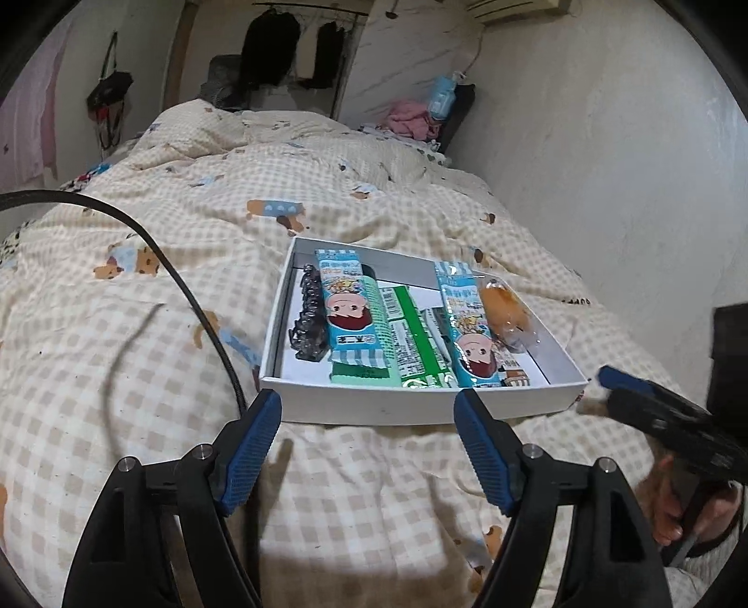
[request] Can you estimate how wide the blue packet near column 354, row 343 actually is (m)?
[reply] ~0.034 meters
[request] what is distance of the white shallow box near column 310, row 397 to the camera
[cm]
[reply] ~14.6 centimeters
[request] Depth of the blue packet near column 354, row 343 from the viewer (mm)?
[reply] ~191 millimeters
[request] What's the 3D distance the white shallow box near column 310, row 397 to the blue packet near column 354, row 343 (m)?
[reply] ~0.056 meters
